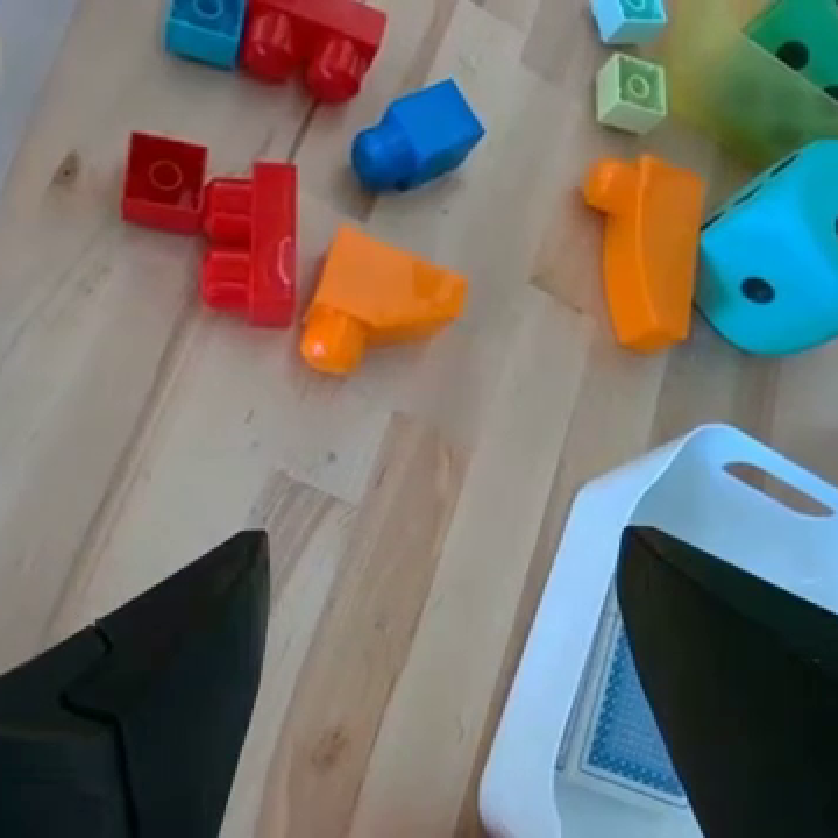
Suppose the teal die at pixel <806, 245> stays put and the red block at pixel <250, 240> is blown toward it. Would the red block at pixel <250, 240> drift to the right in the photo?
yes

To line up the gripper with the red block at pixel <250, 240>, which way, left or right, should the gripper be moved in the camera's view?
left

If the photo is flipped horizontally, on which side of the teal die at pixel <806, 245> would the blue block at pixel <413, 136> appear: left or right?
right

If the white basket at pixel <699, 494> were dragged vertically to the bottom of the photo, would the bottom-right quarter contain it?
yes

